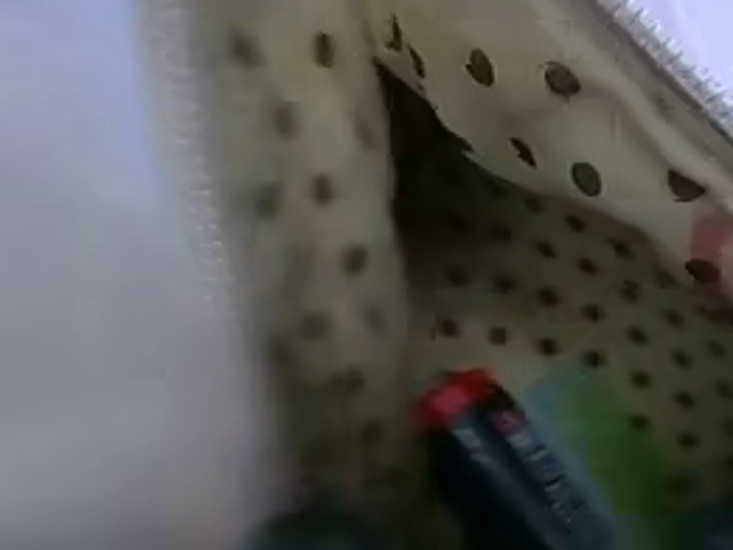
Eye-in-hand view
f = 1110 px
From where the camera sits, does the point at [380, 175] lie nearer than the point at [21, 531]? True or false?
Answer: true
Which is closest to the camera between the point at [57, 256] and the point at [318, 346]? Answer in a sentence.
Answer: Looking at the point at [57, 256] and the point at [318, 346], the camera sits closer to the point at [318, 346].
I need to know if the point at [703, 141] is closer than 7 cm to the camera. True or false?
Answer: false
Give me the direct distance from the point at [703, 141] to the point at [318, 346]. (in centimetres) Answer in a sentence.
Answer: The estimated distance from the point at [318, 346] to the point at [703, 141] is 4.6 cm.
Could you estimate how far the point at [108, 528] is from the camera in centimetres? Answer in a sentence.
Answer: The z-distance from the camera to the point at [108, 528] is 17.1 cm.
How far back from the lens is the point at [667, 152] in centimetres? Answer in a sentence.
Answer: Measured from the camera, the point at [667, 152] is 11.1 cm away.
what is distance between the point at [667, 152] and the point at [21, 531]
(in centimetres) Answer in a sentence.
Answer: Taking depth into account, the point at [667, 152] and the point at [21, 531] are 11.0 cm apart.
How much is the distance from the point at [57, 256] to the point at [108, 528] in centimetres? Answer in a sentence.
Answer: Between the point at [57, 256] and the point at [108, 528], the distance is 5.0 cm.
